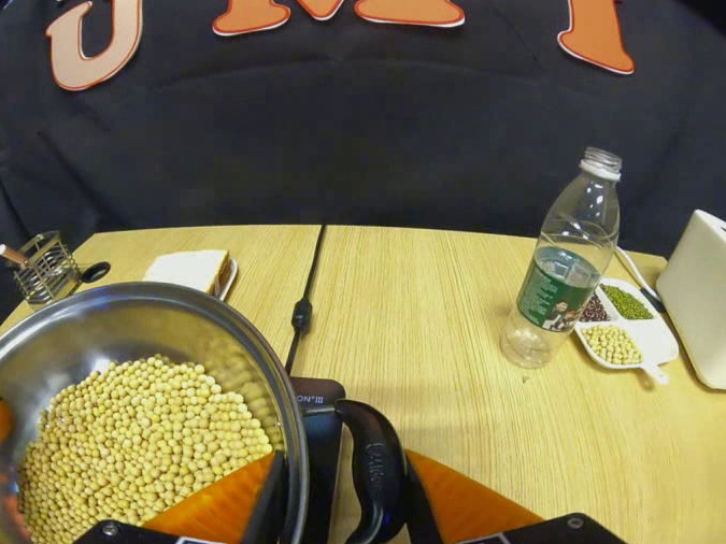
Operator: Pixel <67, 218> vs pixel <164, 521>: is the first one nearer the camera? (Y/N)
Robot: N
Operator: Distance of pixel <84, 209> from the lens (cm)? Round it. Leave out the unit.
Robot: 65
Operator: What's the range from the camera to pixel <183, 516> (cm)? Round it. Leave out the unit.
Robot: 7
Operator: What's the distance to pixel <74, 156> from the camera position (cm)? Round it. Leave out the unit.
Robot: 56
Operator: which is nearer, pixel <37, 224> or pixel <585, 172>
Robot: pixel <585, 172>
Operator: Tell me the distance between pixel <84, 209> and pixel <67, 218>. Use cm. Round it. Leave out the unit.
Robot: 7
